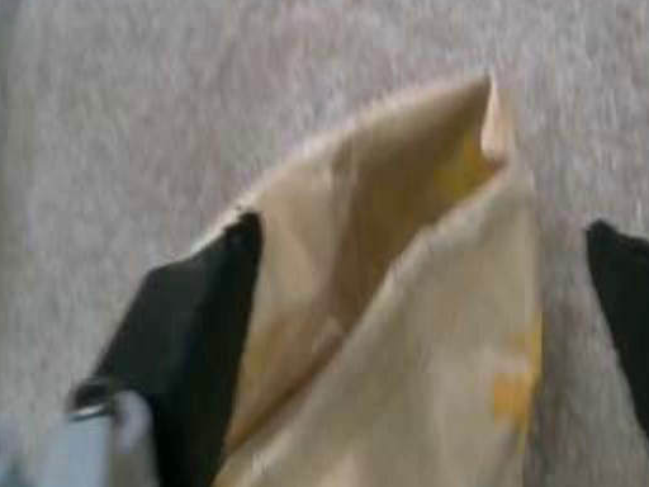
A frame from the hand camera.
the paper bag at (398, 414) camera range: 12.9 centimetres
pixel (330, 33) or pixel (529, 279) farther away: pixel (330, 33)
pixel (19, 318) z-depth: 25.6 centimetres
sensor-to-pixel (567, 123) distance: 16.9 centimetres
depth of pixel (417, 235): 13.4 centimetres
pixel (175, 107) distance from lens: 24.5 centimetres
sensor-to-pixel (103, 70) distance: 27.1 centimetres
